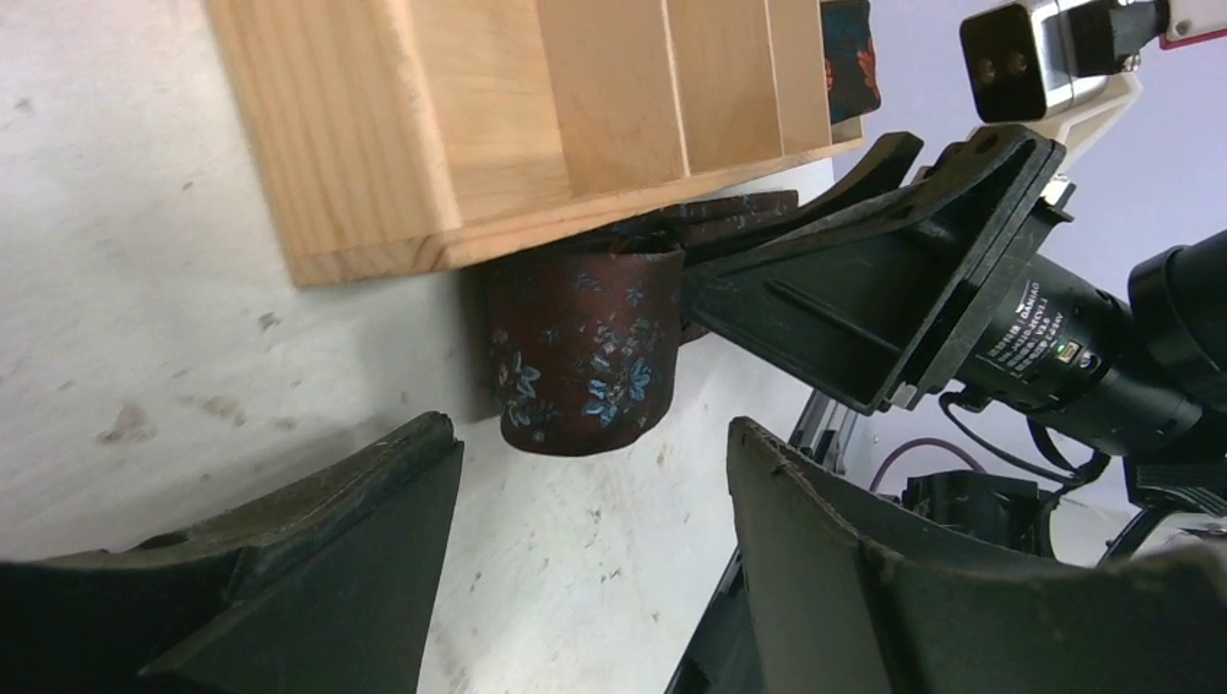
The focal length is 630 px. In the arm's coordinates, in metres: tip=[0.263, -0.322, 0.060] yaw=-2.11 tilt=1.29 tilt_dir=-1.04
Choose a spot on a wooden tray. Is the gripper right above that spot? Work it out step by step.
Wooden tray: at (475, 126)
Going straight down, the gripper lands at: (538, 425)
Offset right in the picture ≈ 0.002 m
Offset up in the picture ≈ 0.088 m
Picture right, in the arm's axes = (cos(yaw), sin(yaw)) = (cos(-2.11), sin(-2.11)) = (-0.513, -0.858)
Picture up, in the arm's axes = (-sin(yaw), cos(yaw)) = (0.858, -0.513)
Move = offset right * picture right + offset up * picture up = 0.002 * (-0.513, -0.858) + 0.088 * (0.858, -0.513) = (0.074, -0.047) m
Goal = tip + move = (0.263, -0.322) + (0.074, -0.047) = (0.337, -0.369) m
Length of the move = sqrt(0.074^2 + (-0.047)^2) = 0.088 m
Lined up (within 0.02 m)? 0.088 >= 0.02, so no
